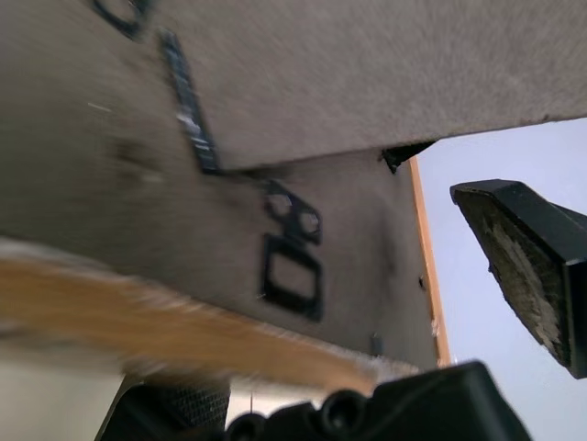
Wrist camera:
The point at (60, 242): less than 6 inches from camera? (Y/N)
Y.
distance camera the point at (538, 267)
It's about 7.7 centimetres away.
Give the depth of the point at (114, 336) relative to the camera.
I'd say 7.1 centimetres.
